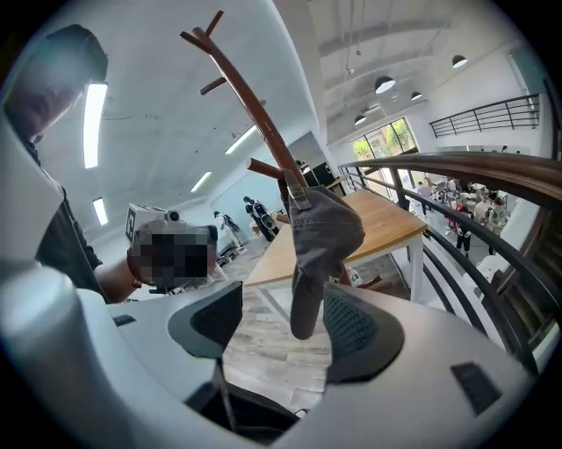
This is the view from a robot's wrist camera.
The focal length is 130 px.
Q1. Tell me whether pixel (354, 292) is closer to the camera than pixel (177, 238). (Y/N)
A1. Y

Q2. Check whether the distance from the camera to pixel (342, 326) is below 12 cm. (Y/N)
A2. Y

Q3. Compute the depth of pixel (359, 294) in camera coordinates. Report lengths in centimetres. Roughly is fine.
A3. approximately 7 cm

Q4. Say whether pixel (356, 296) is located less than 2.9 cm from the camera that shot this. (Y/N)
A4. N

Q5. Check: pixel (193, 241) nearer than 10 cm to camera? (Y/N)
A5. N

